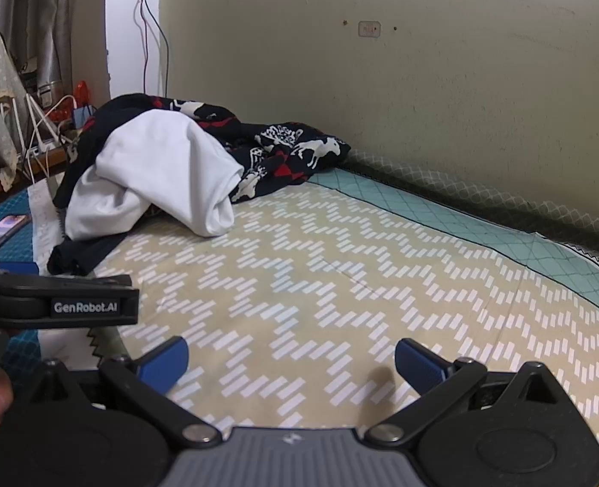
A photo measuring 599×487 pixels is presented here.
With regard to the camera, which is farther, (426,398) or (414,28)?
(414,28)

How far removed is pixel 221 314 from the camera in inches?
7.65

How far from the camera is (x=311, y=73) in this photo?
1.484 feet

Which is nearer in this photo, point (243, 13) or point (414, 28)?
point (414, 28)

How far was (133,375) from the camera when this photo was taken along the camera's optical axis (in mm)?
72

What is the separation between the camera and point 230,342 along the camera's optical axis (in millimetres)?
175

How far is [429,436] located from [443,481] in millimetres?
13

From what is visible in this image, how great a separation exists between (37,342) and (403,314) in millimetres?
248

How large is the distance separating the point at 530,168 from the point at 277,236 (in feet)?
1.038

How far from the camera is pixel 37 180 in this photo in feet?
1.839

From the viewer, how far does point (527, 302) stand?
204 mm

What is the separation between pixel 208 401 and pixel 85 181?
27.4 centimetres

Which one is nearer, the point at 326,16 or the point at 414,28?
the point at 414,28

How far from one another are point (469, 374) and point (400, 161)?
391 mm

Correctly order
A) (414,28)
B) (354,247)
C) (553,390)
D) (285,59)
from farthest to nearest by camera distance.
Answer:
(285,59)
(414,28)
(354,247)
(553,390)

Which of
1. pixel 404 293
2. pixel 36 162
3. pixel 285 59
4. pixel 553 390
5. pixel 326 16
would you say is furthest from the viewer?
pixel 36 162

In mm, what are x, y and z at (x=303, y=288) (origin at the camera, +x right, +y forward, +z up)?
(3, 226, -32)

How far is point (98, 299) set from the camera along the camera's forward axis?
0.127 m

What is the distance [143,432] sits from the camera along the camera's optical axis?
1.91 inches

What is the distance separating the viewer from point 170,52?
25.27 inches

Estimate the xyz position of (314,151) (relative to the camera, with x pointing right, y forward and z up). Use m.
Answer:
(0.019, 0.397, 0.118)

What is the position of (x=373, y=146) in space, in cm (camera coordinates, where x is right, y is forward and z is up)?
(10.8, 44.4, 14.3)

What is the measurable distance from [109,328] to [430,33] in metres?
0.455
